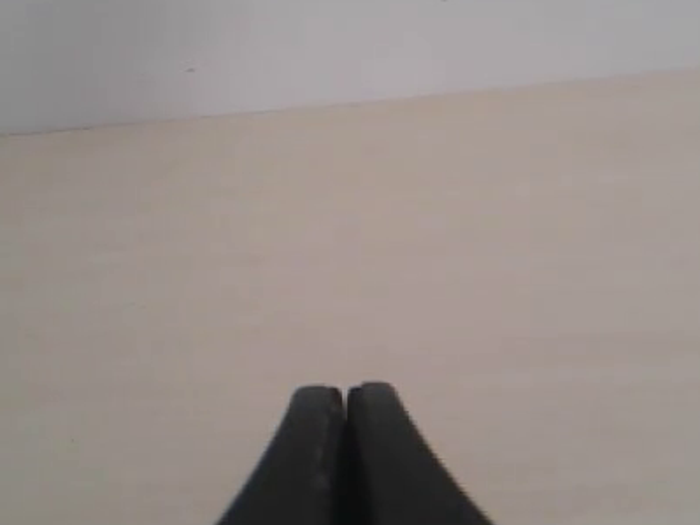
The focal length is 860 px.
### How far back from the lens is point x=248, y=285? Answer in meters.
0.496

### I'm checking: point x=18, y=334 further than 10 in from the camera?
Yes.

